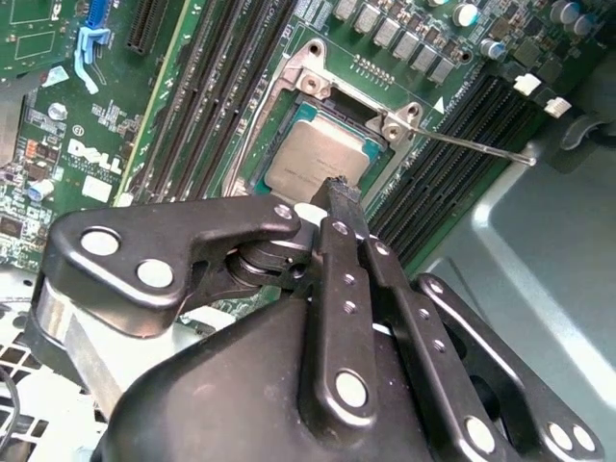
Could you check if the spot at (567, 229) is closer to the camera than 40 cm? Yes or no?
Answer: yes
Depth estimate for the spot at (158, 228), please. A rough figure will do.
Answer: Approximately 8 cm.
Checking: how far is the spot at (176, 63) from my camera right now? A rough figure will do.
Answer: Roughly 15 cm.
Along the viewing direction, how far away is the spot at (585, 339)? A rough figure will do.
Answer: Depth: 14 cm.
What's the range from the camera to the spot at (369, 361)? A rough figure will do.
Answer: Roughly 7 cm from the viewpoint.
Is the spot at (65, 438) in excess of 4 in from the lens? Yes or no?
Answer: yes
